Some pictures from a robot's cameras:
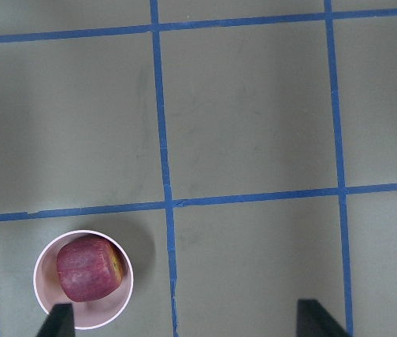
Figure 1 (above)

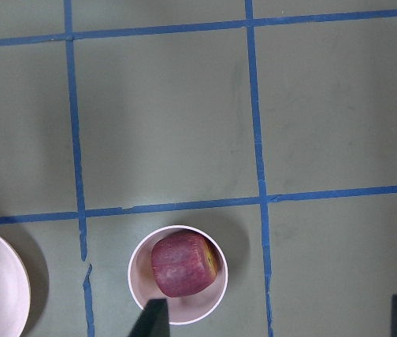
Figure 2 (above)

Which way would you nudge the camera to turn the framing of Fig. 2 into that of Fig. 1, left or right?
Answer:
Right
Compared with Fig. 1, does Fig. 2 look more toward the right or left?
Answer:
Left
